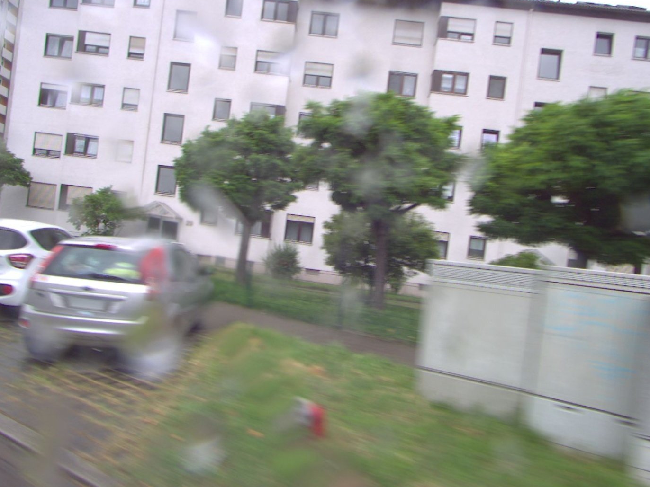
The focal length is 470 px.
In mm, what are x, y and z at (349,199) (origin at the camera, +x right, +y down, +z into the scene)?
(515, -896, 9899)

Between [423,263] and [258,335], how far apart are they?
726cm

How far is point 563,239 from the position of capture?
8.73 m

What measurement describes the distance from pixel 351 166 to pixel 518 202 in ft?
10.7

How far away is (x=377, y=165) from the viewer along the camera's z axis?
9.62 m

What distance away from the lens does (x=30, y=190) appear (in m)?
26.8

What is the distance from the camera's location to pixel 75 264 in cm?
522

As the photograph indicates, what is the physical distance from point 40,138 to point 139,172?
6.54m

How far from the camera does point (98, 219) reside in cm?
2470

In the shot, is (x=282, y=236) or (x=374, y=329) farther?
(x=282, y=236)

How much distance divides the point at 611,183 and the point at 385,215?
391 centimetres

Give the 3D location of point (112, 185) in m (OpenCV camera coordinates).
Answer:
(-11.65, -3.05, 25.73)

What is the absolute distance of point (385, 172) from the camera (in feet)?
31.2

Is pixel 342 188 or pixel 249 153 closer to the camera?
pixel 342 188

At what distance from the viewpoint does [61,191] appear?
84.9 feet

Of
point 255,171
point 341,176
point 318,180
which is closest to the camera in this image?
point 341,176

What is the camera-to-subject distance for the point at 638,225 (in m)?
8.20

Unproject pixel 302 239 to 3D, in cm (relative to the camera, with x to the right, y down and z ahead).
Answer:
(-130, -19, 2644)

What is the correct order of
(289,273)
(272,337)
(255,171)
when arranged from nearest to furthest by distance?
(272,337) < (255,171) < (289,273)

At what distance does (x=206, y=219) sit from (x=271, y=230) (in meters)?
3.60

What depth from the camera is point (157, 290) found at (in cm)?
531

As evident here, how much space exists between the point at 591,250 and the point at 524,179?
82.4 inches
